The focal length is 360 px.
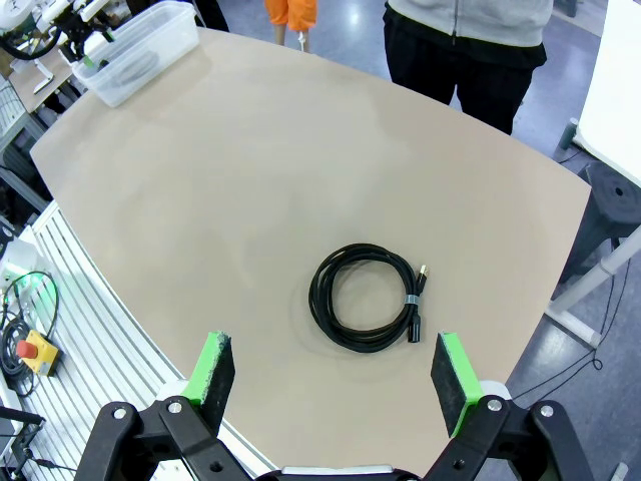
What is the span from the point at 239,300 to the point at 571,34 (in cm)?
314.7

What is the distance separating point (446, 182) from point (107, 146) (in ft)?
2.280

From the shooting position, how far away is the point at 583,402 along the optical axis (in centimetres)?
101.9

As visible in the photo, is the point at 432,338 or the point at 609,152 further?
the point at 609,152

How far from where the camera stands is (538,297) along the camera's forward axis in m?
0.415

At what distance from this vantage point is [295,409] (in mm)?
403

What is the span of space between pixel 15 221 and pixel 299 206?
231.2 centimetres

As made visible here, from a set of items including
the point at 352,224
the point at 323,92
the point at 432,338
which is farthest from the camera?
the point at 323,92

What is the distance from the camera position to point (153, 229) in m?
0.554

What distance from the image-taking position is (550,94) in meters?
1.724

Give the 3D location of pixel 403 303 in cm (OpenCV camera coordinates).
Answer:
(10.1, 6.6, 44.3)

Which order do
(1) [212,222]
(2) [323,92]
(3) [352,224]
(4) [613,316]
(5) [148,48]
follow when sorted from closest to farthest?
(3) [352,224], (1) [212,222], (2) [323,92], (5) [148,48], (4) [613,316]

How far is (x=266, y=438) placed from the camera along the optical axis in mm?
391

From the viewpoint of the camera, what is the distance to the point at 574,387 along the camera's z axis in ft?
3.460

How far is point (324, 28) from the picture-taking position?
230.6cm

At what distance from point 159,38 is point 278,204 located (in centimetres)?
56.4

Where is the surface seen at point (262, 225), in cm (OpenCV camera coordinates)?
(-8.7, -3.6, 52.4)

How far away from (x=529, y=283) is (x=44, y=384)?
0.964m

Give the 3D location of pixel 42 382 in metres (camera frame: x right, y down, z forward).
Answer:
(-0.644, 0.303, 0.616)

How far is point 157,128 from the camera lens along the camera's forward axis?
0.673 m

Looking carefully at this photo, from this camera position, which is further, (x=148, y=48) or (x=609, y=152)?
(x=148, y=48)

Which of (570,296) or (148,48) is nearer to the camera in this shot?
(148,48)

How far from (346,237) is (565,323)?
3.699 feet
